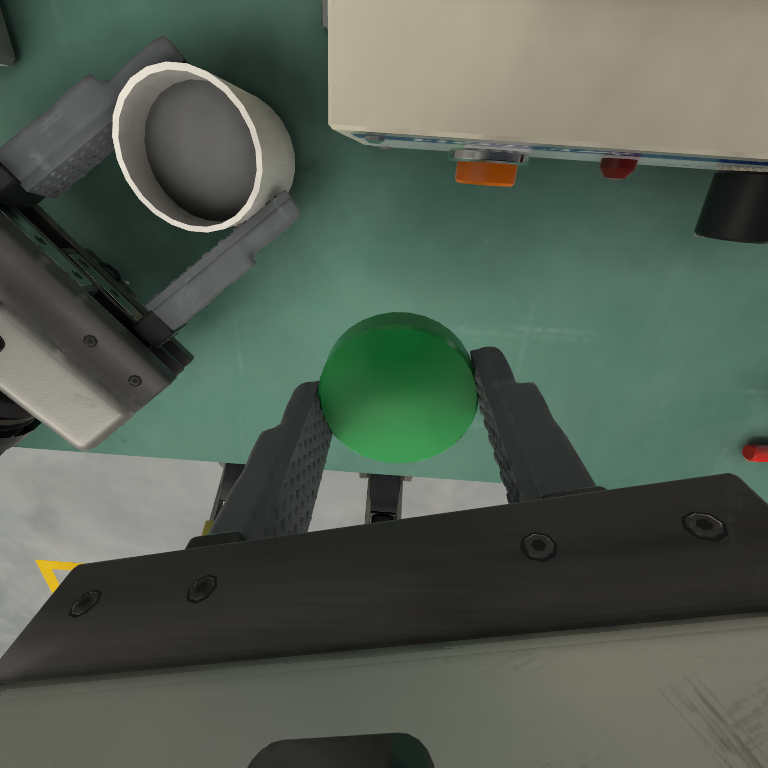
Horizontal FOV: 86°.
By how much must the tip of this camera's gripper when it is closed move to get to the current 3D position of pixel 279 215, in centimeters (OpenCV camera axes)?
(-4.9, -7.1, 1.5)

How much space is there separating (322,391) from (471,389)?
0.167 feet

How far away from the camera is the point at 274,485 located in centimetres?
10.3

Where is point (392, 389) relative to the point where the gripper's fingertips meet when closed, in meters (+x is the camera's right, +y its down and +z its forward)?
(-0.003, 0.000, -0.014)

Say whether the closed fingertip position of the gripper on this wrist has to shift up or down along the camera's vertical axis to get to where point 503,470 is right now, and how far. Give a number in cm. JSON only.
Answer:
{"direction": "down", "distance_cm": 2.0}

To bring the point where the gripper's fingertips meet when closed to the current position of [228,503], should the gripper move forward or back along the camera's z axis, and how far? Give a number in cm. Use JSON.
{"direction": "back", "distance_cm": 5.3}

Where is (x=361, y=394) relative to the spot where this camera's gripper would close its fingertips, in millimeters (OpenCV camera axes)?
(-13, 2, -12)

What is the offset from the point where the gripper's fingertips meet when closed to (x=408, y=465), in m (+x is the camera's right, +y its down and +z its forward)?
(0.011, 0.054, 0.124)

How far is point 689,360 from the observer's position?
232 millimetres

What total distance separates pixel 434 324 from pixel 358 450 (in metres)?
0.054

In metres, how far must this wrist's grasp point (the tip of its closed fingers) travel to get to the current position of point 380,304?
0.084

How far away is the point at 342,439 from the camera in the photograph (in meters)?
0.150

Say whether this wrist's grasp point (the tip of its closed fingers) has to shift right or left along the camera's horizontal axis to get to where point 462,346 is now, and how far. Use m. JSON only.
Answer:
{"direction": "right", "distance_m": 0.021}

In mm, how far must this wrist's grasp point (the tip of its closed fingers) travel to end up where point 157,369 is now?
97

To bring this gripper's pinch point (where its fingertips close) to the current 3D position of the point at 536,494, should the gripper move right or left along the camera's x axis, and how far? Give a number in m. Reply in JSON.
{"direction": "right", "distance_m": 0.024}

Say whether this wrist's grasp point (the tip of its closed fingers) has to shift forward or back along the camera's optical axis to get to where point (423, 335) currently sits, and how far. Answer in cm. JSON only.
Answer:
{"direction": "back", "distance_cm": 2.4}

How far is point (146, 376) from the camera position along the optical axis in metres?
0.162

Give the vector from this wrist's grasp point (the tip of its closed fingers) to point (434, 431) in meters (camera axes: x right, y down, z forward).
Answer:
(0.013, 0.016, -0.006)

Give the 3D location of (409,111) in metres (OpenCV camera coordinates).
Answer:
(0.006, -0.065, 0.097)

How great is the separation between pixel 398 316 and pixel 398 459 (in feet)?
0.177
